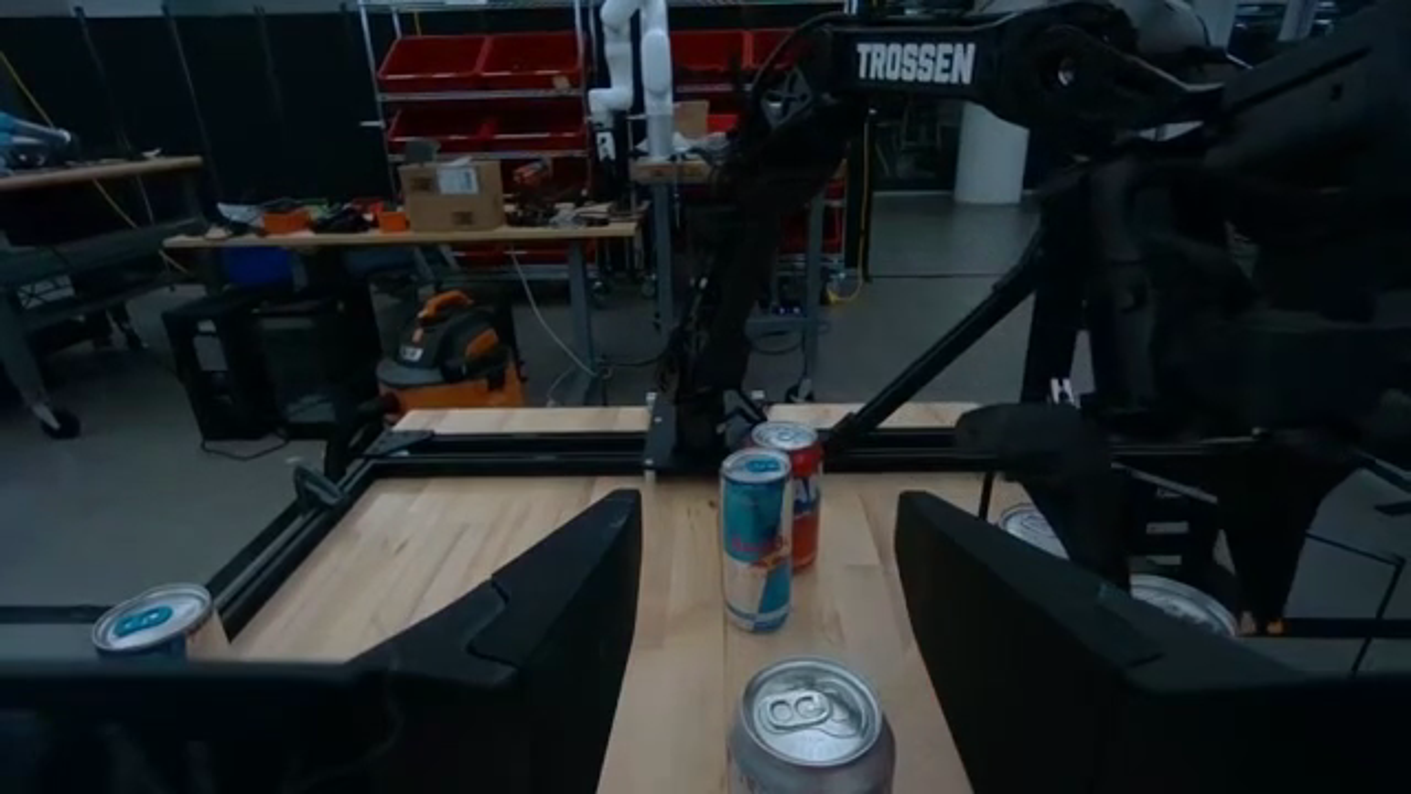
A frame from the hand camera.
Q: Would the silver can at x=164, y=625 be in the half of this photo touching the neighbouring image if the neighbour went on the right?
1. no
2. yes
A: 1
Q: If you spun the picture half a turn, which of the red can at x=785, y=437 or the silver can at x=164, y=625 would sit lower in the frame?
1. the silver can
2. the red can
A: 2
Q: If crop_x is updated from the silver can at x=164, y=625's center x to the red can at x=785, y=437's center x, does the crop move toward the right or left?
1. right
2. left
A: 1
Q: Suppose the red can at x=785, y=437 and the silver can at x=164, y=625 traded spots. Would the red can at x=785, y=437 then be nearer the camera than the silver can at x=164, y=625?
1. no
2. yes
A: 2
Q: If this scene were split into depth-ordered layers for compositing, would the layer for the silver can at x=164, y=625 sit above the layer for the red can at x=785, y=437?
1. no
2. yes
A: 2
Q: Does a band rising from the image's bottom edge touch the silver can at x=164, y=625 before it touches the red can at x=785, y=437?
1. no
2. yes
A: 2
